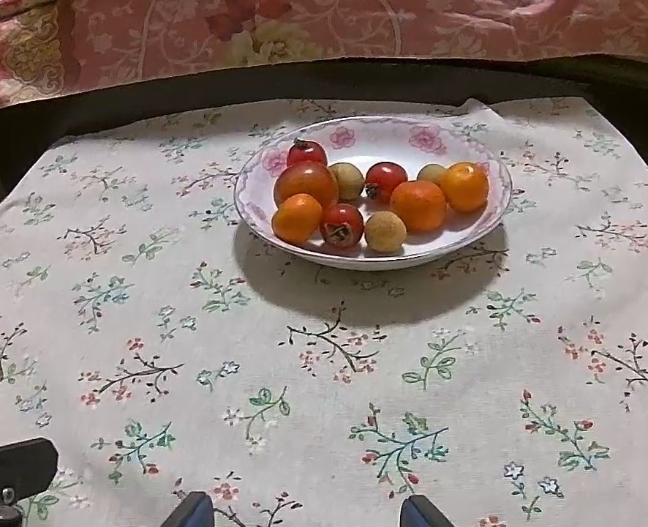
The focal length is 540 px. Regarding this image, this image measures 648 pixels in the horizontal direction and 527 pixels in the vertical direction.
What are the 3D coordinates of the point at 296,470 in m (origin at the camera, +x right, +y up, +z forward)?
(-0.012, -0.094, 0.236)

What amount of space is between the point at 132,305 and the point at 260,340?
0.094 metres

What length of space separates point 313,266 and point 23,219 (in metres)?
0.274

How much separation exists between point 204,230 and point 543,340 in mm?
240

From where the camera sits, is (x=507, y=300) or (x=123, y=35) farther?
(x=123, y=35)

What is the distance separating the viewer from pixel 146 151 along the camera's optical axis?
19.45 inches

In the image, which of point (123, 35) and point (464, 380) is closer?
point (464, 380)

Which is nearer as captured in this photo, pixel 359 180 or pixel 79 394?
pixel 79 394

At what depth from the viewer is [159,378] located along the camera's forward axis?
0.932 feet

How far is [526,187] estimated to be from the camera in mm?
394

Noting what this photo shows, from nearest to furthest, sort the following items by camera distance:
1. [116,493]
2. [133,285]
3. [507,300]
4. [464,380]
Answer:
[116,493] < [464,380] < [507,300] < [133,285]

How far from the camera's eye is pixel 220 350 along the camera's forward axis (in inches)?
11.67

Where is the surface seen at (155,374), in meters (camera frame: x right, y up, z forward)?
(-0.093, -0.059, 0.287)

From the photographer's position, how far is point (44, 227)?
0.414 m

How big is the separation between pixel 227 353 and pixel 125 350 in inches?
2.51

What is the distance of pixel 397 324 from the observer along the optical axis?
11.86 inches

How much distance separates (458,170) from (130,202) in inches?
10.14

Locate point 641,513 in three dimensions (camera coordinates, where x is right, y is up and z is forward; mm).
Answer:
(148, -105, 198)

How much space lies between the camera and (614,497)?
20.7cm

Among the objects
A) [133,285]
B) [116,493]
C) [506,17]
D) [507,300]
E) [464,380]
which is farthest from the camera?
[506,17]

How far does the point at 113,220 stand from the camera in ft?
1.345

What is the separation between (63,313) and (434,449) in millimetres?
248

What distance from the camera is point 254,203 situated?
364 millimetres
